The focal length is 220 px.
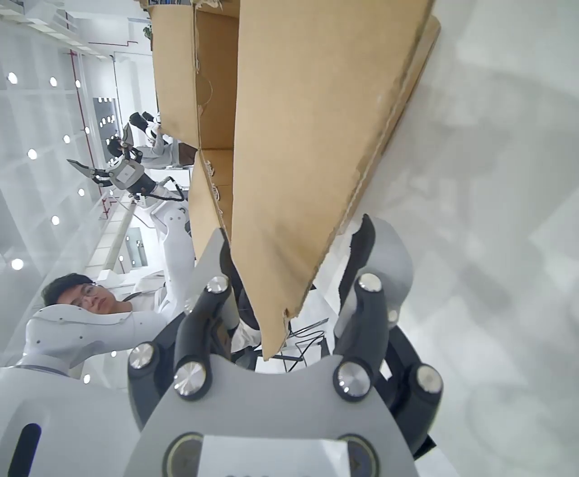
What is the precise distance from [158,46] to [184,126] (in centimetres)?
14.2

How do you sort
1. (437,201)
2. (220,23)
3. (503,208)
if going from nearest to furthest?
1. (503,208)
2. (437,201)
3. (220,23)

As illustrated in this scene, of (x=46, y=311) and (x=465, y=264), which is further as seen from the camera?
(x=46, y=311)

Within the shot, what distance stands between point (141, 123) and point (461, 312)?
3.631 m

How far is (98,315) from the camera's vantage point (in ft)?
1.604

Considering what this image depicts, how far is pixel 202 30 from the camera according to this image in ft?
1.010

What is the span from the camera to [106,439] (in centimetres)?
28.0

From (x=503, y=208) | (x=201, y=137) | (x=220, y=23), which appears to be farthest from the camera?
(x=201, y=137)

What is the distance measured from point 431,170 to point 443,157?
0.044ft

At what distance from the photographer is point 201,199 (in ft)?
1.261

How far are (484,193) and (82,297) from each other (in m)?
1.095

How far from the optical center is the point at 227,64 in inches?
13.75

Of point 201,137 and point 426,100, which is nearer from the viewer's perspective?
point 426,100

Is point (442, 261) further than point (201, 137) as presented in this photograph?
No

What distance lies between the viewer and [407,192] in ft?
0.672

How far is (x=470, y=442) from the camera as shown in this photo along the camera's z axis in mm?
167

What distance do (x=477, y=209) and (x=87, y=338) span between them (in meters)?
0.675

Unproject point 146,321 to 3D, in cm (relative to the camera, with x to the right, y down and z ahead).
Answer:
(-33.8, 23.5, 55.3)

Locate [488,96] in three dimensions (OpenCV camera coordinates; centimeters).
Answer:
(14.6, -9.2, 13.2)

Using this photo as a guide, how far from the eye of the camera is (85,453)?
256 millimetres

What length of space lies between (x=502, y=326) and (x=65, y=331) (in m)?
0.672

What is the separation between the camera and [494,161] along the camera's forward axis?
13.7 centimetres

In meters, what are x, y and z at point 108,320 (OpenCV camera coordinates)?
(-0.394, 0.212, 0.494)
